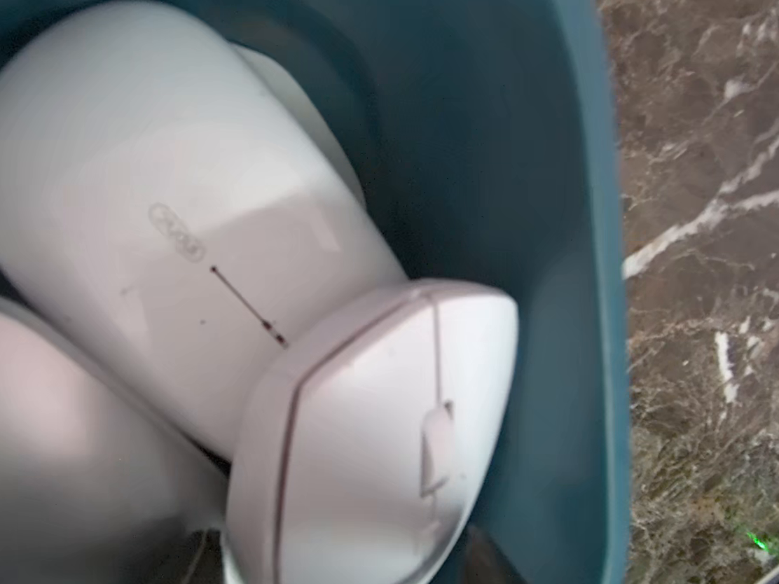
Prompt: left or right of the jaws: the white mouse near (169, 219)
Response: Going by the photo, left.

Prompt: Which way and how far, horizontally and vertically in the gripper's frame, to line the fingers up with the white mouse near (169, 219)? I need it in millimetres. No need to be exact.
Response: The gripper should go 27 millimetres left and 63 millimetres up.

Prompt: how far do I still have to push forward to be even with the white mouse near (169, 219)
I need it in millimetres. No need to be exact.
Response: 11 millimetres.

